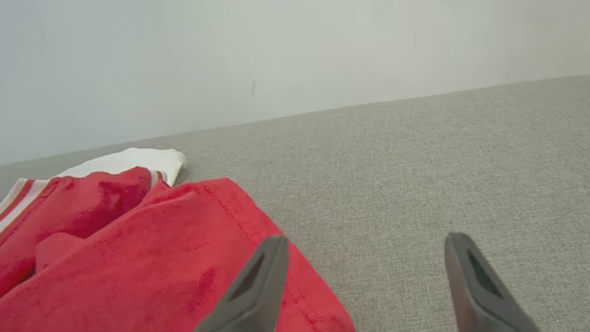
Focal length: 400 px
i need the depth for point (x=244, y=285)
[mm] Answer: 91 millimeters or so.
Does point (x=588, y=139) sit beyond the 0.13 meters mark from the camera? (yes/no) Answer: Yes.
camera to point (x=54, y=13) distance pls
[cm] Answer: Roughly 64.1 centimeters from the viewpoint.
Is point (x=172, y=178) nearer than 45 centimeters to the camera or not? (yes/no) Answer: Yes.
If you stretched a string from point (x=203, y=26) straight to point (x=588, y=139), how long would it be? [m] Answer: 0.518 meters
